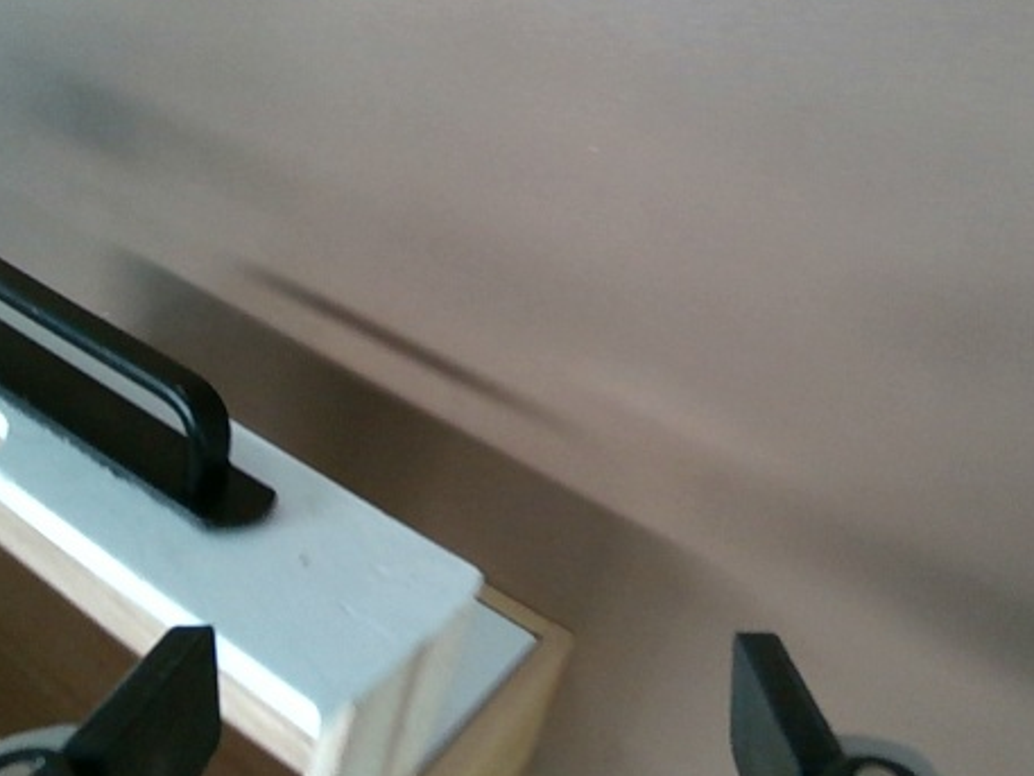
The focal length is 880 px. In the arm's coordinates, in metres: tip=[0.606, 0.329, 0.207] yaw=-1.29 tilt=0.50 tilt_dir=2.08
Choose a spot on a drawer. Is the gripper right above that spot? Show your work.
Drawer: at (263, 575)
Spot straight below the gripper: (752, 378)
Gap right in the image ~ -0.102 m
Gap up in the image ~ -0.031 m
Image right, in the arm's axes = (cos(yaw), sin(yaw)) = (cos(-1.29), sin(-1.29)) = (0.277, -0.961)
Image up, in the arm's axes = (-sin(yaw), cos(yaw)) = (0.961, 0.277)
Move = gap right * image right + gap up * image up = -0.102 * (0.277, -0.961) + (-0.031) * (0.961, 0.277) = (-0.058, 0.089) m
New position = tip + move = (0.606, 0.329) + (-0.058, 0.089) = (0.548, 0.418) m
Distance to move = sqrt((-0.058)**2 + 0.089**2) = 0.106 m
Lined up (within 0.02 m)? 0.106 >= 0.02, so no
